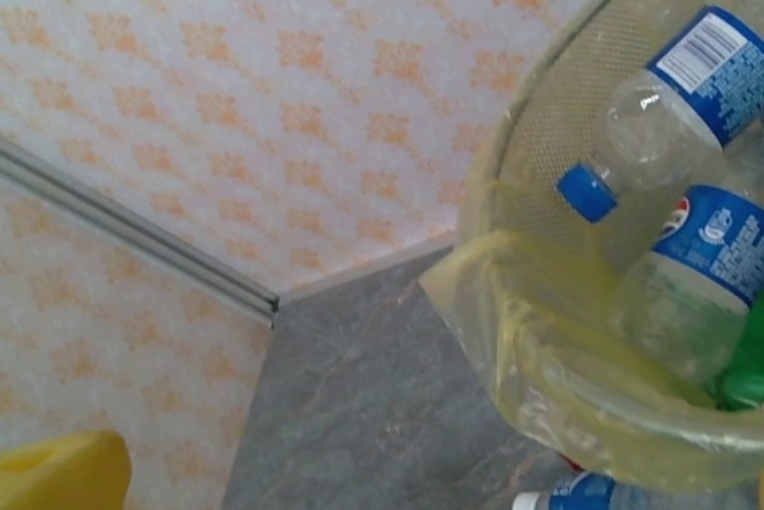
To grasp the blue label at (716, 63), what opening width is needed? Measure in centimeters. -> 5.2
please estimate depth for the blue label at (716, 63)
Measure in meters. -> 0.283
